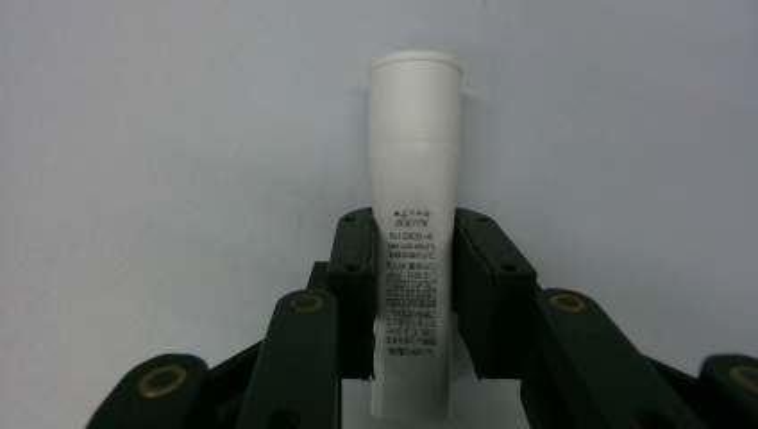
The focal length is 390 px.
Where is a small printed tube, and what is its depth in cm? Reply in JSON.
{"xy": [415, 242], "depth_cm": 7.7}
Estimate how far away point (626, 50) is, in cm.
10.7
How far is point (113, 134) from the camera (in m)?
0.123
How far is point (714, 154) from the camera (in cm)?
10.5
